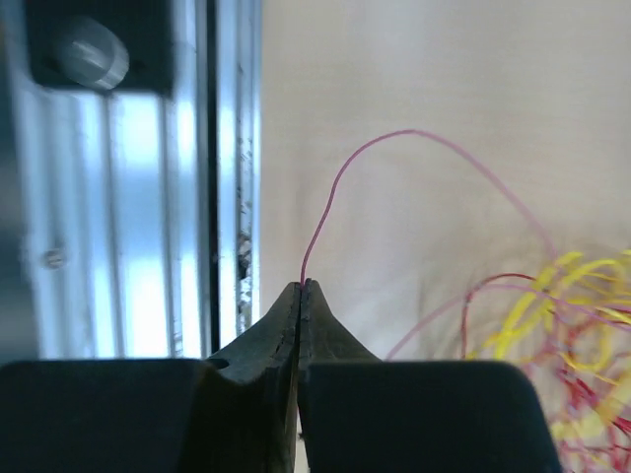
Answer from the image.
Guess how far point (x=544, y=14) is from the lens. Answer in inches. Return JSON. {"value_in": 7.8}
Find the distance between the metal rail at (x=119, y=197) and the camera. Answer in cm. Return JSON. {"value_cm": 20.2}
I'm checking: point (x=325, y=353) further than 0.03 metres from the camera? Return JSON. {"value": true}
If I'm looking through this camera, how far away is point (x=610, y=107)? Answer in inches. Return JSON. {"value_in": 8.1}
